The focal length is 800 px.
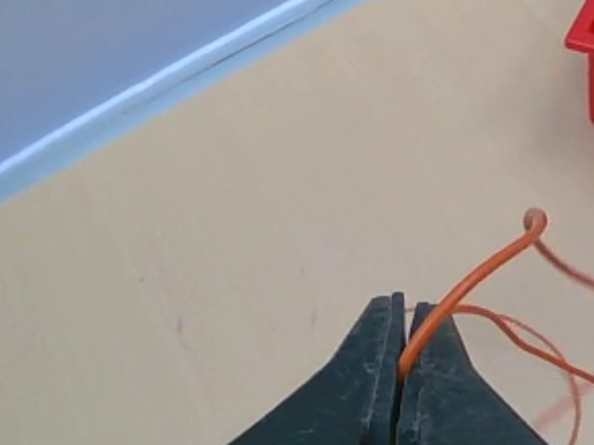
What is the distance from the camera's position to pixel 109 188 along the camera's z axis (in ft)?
1.781

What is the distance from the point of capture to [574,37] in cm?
38.6

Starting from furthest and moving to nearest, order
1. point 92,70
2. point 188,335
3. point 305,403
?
point 92,70 > point 188,335 > point 305,403

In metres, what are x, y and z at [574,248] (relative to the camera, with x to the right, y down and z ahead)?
(0.149, 0.014, 0.414)

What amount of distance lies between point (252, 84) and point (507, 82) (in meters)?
0.172

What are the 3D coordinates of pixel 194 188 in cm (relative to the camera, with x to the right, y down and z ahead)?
(-6.1, -2.1, 52.0)

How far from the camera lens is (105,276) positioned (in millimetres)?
508

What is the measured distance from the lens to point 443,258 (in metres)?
0.437

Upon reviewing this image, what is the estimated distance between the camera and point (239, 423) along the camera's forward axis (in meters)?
0.429

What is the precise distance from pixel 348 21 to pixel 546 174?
0.188 m

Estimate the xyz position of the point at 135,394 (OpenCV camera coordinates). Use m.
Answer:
(-0.086, 0.095, 0.459)

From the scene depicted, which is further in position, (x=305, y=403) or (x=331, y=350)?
(x=331, y=350)

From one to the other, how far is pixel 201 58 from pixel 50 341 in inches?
8.50

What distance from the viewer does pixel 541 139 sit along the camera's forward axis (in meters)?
0.454

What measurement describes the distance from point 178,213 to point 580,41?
0.264 meters

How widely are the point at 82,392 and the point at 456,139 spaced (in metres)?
0.258

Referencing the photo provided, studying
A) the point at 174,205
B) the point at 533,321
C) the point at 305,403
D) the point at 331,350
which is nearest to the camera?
the point at 305,403

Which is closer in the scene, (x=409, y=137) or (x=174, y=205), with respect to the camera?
(x=409, y=137)

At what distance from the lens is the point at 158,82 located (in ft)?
1.903

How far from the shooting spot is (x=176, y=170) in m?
0.533

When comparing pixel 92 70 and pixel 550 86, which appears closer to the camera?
pixel 550 86

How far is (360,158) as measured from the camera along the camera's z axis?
0.490 meters

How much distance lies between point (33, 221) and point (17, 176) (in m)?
0.049
